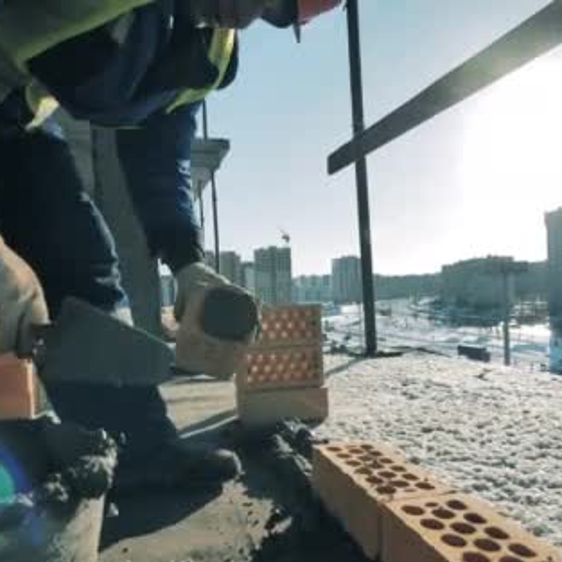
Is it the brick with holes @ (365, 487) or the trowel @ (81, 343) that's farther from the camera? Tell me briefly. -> The brick with holes is further.
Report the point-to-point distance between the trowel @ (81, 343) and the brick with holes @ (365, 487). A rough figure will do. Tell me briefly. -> Around 20 in.
